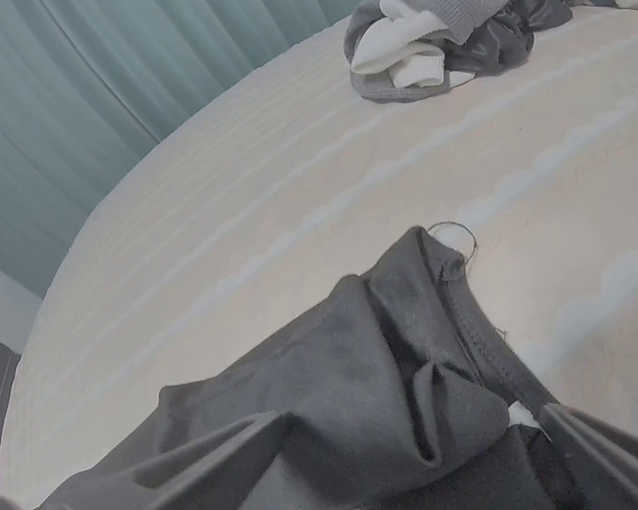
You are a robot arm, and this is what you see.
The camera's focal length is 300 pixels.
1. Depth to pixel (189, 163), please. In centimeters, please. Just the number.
54.8
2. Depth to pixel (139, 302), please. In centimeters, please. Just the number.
31.0
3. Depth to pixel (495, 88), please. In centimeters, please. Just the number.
19.5
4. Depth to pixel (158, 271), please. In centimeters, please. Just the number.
32.0
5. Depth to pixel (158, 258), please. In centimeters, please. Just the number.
34.3
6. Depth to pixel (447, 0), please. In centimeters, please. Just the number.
17.2
